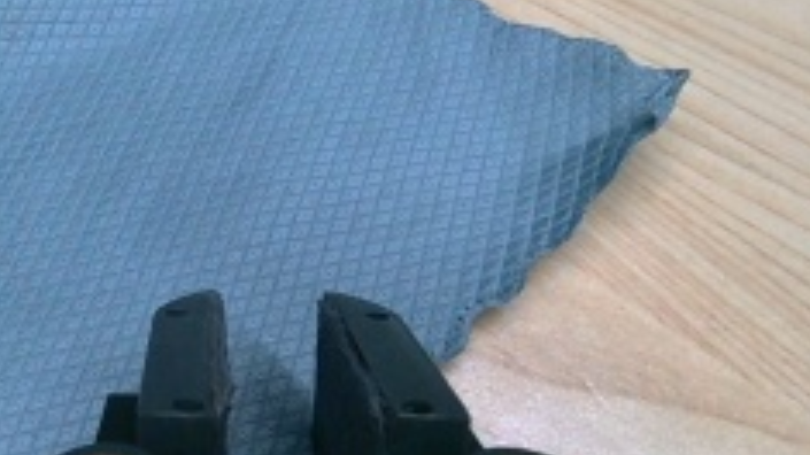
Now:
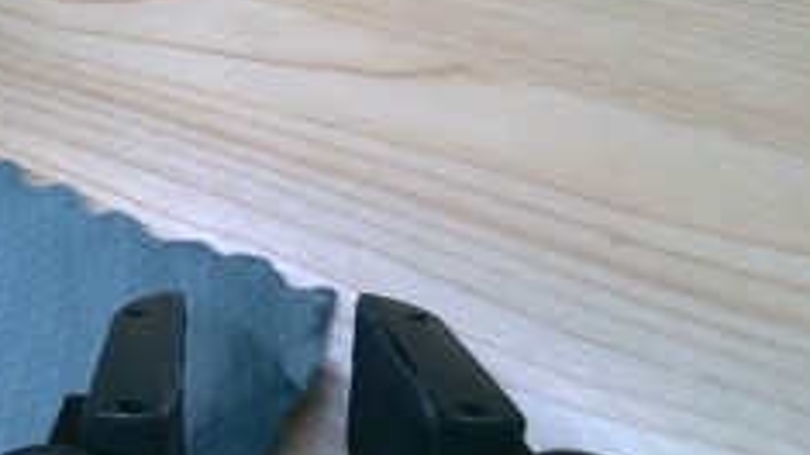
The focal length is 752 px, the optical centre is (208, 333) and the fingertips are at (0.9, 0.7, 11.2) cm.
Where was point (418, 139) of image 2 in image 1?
[723, 5]
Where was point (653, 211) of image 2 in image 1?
out of view
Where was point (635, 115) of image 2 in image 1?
out of view
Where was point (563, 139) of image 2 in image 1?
out of view
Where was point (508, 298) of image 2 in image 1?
[799, 132]
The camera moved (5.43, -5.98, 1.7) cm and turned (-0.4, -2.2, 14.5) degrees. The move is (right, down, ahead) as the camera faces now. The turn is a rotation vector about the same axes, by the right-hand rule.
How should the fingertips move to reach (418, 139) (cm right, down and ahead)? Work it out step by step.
Match in image 1: (723, 5)
Lens distortion: small
Without the rotation = (723, 5) rotated by (0.4, 2.2, -14.5) degrees = (665, -135)
Disparity in y = -135 - 139 = -274 px
Pixels from centre = -135 - 333 = -468 px
Depth = (focal length × move down - pixels from centre × move ahead) / disparity = (752 × (-5.98) - (-468) × 1.7) / (-274) = (-4496.96 - (-795.6)) / (-274) = -3701.36 / (-274) = 13.5 cm
Right of the camera = (x - centre x) × depth / focal length = (418 - 208) × 13.5 / 752 = 3.8 cm
Down from the camera = (y - centre y) × depth / focal length = (139 - 333) × 13.5 / 752 = -3.5 cm
From the fingertips = (right, down, depth) - fingertips = (3.8, -3.5, 13.5) - (0.9, 0.7, 11.2) = (2.9, -4.2, 2.3) cm
Between the fingers? no
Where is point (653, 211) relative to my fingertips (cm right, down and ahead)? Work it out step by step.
Match in image 1: out of view, so can't triangulate
Estimated depth ≈ 11.9 cm
Right of the camera = (x - centre x) × depth / focal length = (653 - 208) × 11.9 / 752 = 7.0 cm
Down from the camera = (y - centre y) × depth / focal length = (211 - 333) × 11.9 / 752 = -1.9 cm
From the fingertips = (right, down, depth) - fingertips = (7.0, -1.9, 11.9) - (0.9, 0.7, 11.2) = (6.1, -2.6, 0.7) cm
Between the fingers? no
